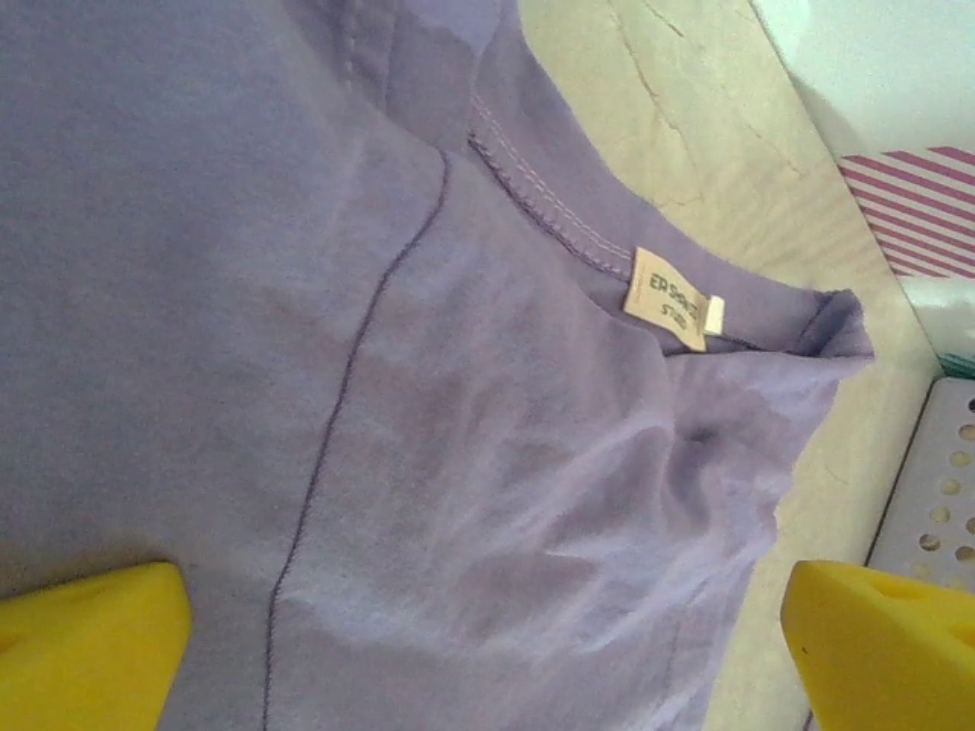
The axial distance from the jaws to the white neck label at 671,299 is 3.2 inches.
Relative to where the jaws point in the wrist view, the white neck label at 671,299 is 0.8 inches up.
Compared with the fingertips, the white neck label at 671,299 sits off to the side by 2.0 inches to the right.
